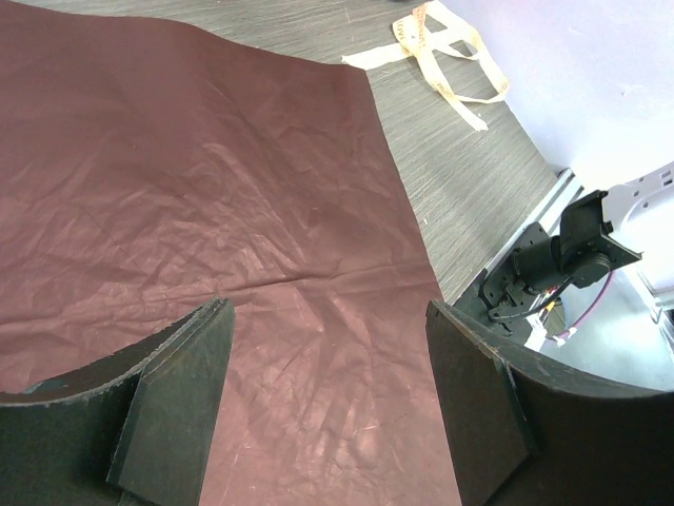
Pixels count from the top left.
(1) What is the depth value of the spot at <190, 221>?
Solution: I'd estimate 0.358 m.
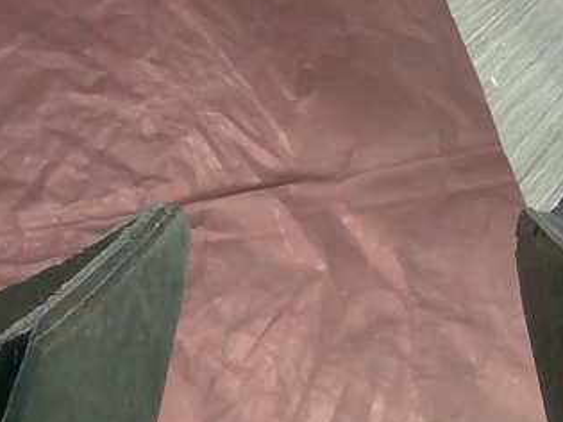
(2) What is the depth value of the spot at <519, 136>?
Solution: I'd estimate 0.490 m.
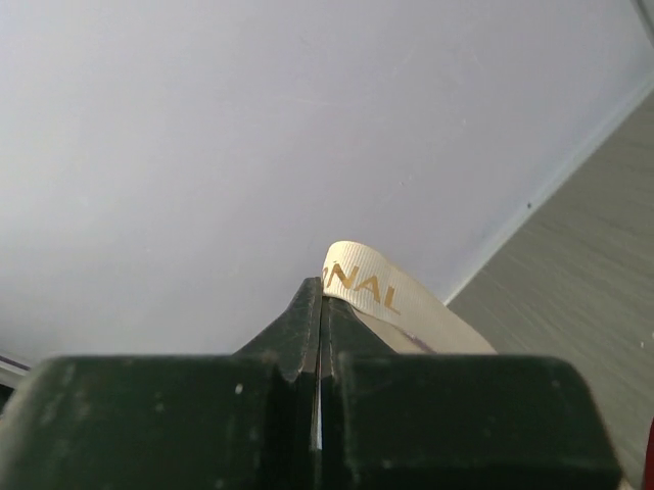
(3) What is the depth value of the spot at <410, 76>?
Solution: I'd estimate 0.560 m.
